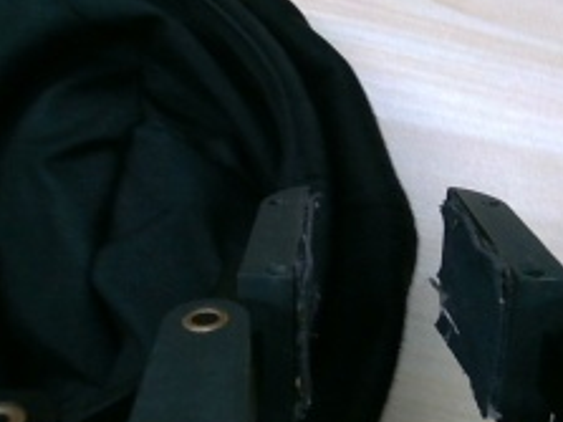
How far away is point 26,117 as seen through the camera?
15.3 centimetres

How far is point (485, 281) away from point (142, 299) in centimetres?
7.1

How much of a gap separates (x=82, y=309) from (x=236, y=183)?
0.052m

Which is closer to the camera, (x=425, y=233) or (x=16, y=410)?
(x=16, y=410)

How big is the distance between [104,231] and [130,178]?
0.74 inches

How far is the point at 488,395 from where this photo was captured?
0.079m

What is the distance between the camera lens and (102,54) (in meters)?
0.165

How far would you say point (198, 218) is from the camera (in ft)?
0.438

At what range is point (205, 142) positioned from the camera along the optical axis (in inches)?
6.17

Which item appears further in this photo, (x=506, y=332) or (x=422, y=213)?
(x=422, y=213)

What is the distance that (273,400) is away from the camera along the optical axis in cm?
7.9

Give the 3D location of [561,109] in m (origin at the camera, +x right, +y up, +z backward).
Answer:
(0.101, 0.036, -0.188)

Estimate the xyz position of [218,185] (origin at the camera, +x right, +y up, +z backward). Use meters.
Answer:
(-0.016, 0.007, -0.144)

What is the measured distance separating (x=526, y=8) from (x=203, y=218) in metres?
0.154

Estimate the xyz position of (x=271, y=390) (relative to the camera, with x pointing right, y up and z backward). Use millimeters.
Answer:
(-1, -26, -79)

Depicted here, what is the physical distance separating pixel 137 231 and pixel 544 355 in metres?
0.090

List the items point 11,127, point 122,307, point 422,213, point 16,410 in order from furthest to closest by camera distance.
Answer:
point 422,213 > point 11,127 > point 122,307 > point 16,410

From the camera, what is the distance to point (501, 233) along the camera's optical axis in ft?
0.276

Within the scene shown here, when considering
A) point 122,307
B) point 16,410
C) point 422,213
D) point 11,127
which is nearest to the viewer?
point 16,410

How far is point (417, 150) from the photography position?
0.190 metres

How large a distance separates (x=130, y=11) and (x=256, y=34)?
0.040 m

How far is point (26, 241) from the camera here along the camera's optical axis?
0.134m

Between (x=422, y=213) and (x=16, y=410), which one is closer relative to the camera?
(x=16, y=410)
